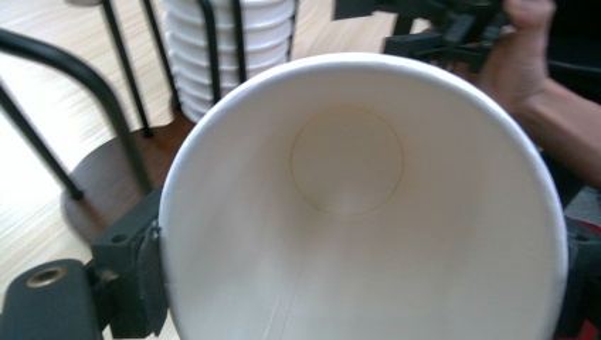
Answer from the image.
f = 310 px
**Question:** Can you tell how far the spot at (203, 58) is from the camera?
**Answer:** 199 mm

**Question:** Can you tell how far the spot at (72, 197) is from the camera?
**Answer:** 186 mm

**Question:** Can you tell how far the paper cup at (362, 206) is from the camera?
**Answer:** 124 mm

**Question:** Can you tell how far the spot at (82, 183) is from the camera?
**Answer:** 197 mm

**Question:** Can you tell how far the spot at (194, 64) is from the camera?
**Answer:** 204 mm

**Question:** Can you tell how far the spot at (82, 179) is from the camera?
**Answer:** 199 mm

